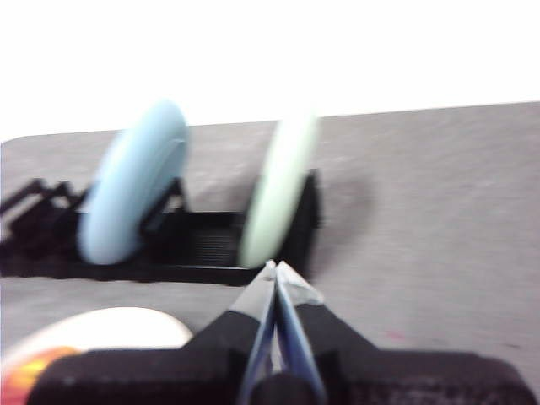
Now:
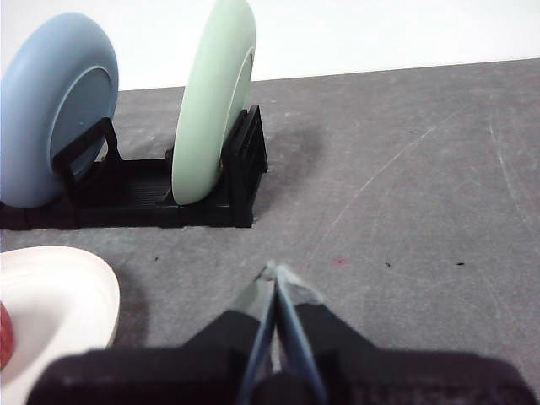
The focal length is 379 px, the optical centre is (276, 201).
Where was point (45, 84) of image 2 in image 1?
[136, 170]
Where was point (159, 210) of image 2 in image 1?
[226, 270]
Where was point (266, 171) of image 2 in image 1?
[320, 227]
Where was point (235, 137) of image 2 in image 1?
[298, 209]
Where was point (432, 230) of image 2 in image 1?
[488, 306]
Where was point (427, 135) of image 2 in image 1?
[482, 191]
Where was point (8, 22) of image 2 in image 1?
[80, 64]
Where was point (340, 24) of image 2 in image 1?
[391, 64]
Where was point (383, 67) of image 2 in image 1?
[435, 105]
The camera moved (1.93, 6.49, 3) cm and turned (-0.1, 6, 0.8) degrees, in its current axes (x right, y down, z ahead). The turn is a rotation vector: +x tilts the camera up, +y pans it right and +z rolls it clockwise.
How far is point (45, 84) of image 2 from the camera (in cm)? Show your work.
Same point in image 1: (136, 170)
Lens distortion: small
Without the rotation = (136, 170) rotated by (0.1, -6, -0.8) degrees = (88, 170)
Shift in y = 170 - 84 = 86 px
Pixels from centre = 170 - 201 = -31 px
Depth = (focal length * move down - pixels from centre * move ahead) / shift = (379 * 6.49 - (-31) * 3) / 86 = (2459.71 - (-93)) / 86 = 2552.71 / 86 = 29.7 cm
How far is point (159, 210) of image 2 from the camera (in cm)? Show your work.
Same point in image 1: (226, 270)
Lens distortion: small
Without the rotation = (226, 270) rotated by (0.1, -6, -0.8) degrees = (186, 272)
Shift in y = 272 - 210 = 62 px
Pixels from centre = 272 - 201 = 71 px
Depth = (focal length * move down - pixels from centre * move ahead) / shift = (379 * 6.49 - 71 * 3) / 62 = (2459.71 - 213) / 62 = 2246.71 / 62 = 36.2 cm
